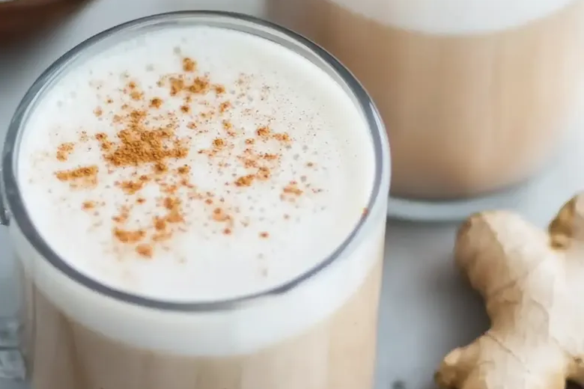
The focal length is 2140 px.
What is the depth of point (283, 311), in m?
0.409
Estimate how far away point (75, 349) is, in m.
0.426
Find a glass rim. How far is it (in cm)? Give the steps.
Location: (214, 21)
Edge pixels: (4, 173), (382, 126)
Span in pixels = √((382 - 4)² + (173 - 126)²) = 381 px
True span ≈ 7.8 cm
Depth = focal length · true span / span in pixels = 2140 · 7.8 / 381 = 43.8 cm
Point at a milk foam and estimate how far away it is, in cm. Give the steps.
Location: (253, 207)
Edge pixels: (26, 202), (372, 146)
Span in pixels = √((372 - 26)² + (202 - 146)²) = 351 px
True span ≈ 7.1 cm
Depth = focal length · true span / span in pixels = 2140 · 7.1 / 351 = 43.3 cm
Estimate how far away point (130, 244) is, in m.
0.419
